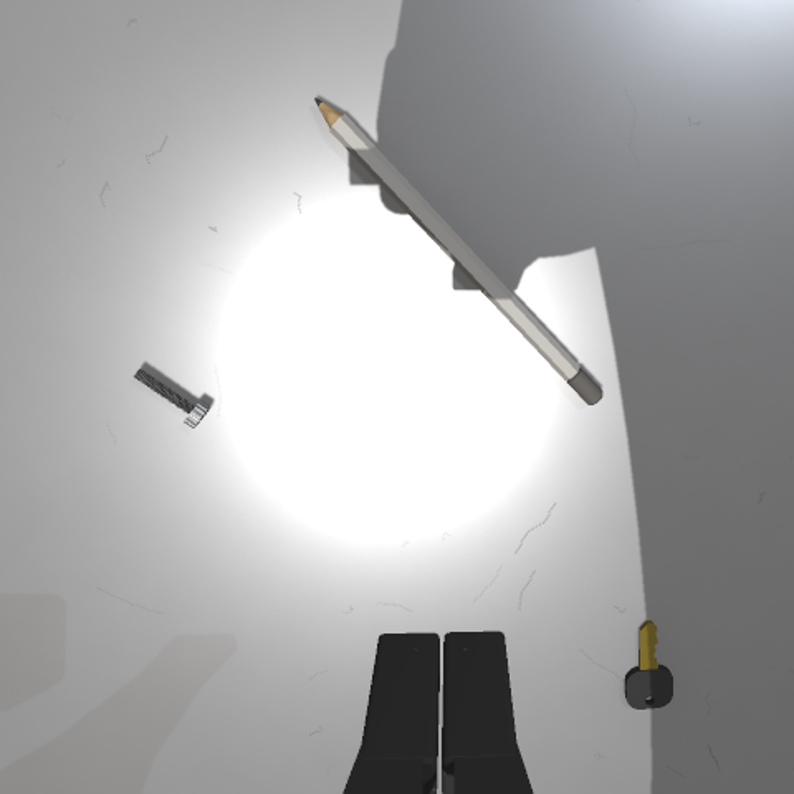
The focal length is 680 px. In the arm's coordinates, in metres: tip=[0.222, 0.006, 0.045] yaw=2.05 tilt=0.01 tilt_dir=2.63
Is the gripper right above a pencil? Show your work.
Pencil: pixel (459, 252)
Where the gripper would land: (443, 392)
Error right in the picture ~ 0.006 m
Error up in the picture ~ 0.049 m
Picture right, in the arm's axes = (cos(yaw), sin(yaw)) = (cos(2.05), sin(2.05)) = (-0.461, 0.887)
Picture up, in the arm's axes = (-sin(yaw), cos(yaw)) = (-0.887, -0.461)
Move = error right * picture right + error up * picture up = 0.006 * (-0.461, 0.887) + 0.049 * (-0.887, -0.461) = (-0.046, -0.017) m
New position = tip + move = (0.222, 0.006) + (-0.046, -0.017) = (0.176, -0.011) m
Length of the move = sqrt((-0.046)**2 + (-0.017)**2) = 0.049 m
Lined up (within 0.02 m)? 0.049 >= 0.02, so no
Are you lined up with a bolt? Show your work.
Bolt: pixel (176, 399)
Where the gripper would land: (443, 392)
Error right in the picture ~ -0.091 m
Error up in the picture ~ 0.001 m
Picture right, in the arm's axes = (cos(yaw), sin(yaw)) = (cos(2.05), sin(2.05)) = (-0.461, 0.887)
Picture up, in the arm's axes = (-sin(yaw), cos(yaw)) = (-0.887, -0.461)
Move = error right * picture right + error up * picture up = -0.091 * (-0.461, 0.887) + 0.001 * (-0.887, -0.461) = (0.041, -0.081) m
New position = tip + move = (0.222, 0.006) + (0.041, -0.081) = (0.263, -0.075) m
Length of the move = sqrt(0.041**2 + (-0.081)**2) = 0.091 m
Lined up (within 0.02 m)? 0.091 >= 0.02, so no
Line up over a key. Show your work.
Key: pixel (649, 674)
Where the gripper would land: (443, 392)
Error right in the picture ~ 0.080 m
Error up in the picture ~ -0.121 m
Picture right, in the arm's axes = (cos(yaw), sin(yaw)) = (cos(2.05), sin(2.05)) = (-0.461, 0.887)
Picture up, in the arm's axes = (-sin(yaw), cos(yaw)) = (-0.887, -0.461)
Move = error right * picture right + error up * picture up = 0.080 * (-0.461, 0.887) + (-0.121) * (-0.887, -0.461) = (0.070, 0.127) m
New position = tip + move = (0.222, 0.006) + (0.070, 0.127) = (0.292, 0.133) m
Length of the move = sqrt(0.070**2 + 0.127**2) = 0.145 m
Already lined up (within 0.02 m)? 0.145 >= 0.02, so no
